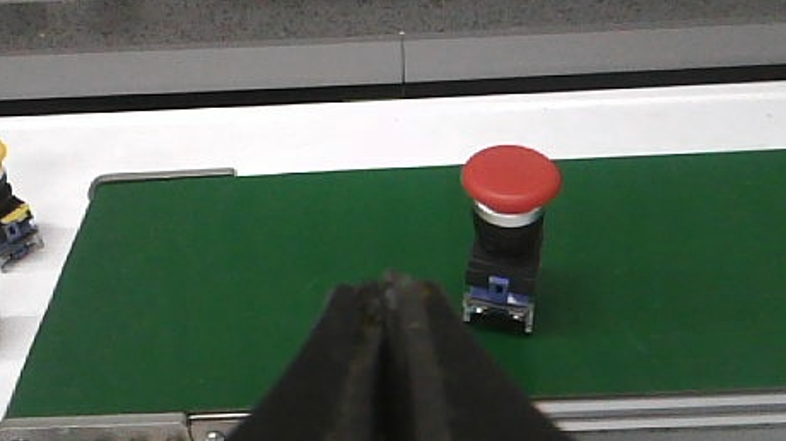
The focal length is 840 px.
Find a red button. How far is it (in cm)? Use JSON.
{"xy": [508, 176], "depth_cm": 33.3}
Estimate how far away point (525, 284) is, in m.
0.34
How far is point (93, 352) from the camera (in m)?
0.36
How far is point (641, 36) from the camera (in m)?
0.60
